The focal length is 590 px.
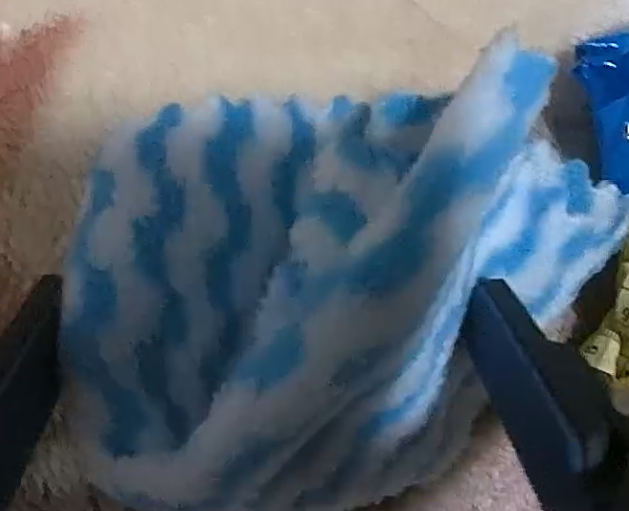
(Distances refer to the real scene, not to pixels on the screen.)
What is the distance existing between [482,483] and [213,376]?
9.1 cm

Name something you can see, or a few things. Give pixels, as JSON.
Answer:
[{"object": "blue-and-white wavy-striped fleece cloth", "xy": [282, 289]}]

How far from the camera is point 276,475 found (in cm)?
10.1

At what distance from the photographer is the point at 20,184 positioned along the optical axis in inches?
4.98

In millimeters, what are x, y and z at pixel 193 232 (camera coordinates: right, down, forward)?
(-21, -4, 104)

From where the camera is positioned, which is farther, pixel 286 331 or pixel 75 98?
pixel 75 98

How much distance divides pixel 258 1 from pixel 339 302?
0.291ft

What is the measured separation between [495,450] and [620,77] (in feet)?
0.330

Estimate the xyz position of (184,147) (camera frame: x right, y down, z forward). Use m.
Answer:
(-0.024, -0.020, 0.106)

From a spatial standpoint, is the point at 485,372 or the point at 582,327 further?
the point at 582,327

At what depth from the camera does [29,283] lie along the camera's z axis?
0.124 m

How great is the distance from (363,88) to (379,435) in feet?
0.264

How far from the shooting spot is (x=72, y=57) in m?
0.132

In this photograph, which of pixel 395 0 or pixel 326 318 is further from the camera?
pixel 395 0

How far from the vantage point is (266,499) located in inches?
4.08

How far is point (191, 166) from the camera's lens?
4.16 inches

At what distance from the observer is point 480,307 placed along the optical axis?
10.6 centimetres

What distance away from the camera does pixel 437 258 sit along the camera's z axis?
0.280 ft
